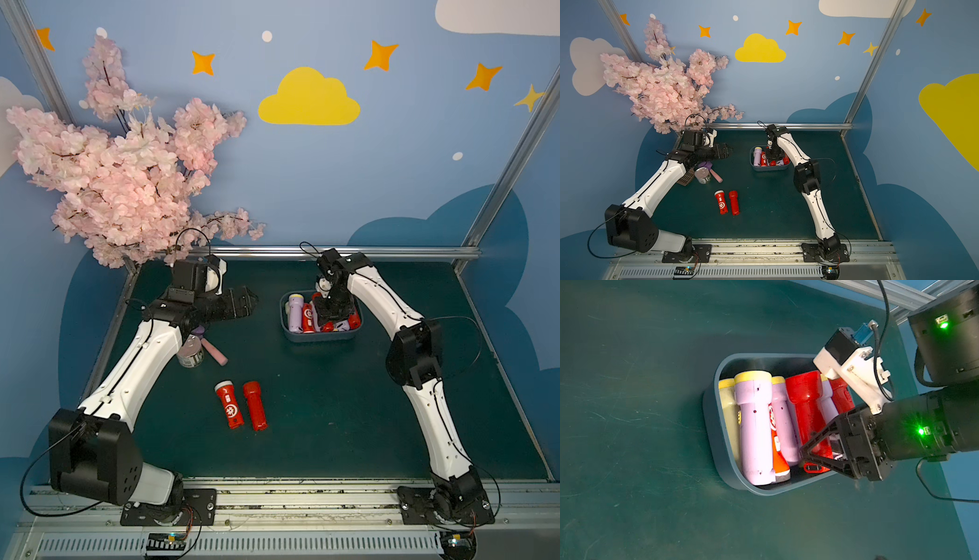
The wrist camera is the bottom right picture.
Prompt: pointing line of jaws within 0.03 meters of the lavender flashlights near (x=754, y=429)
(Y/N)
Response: N

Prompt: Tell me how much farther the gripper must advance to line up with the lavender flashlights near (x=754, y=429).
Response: 0.194 meters

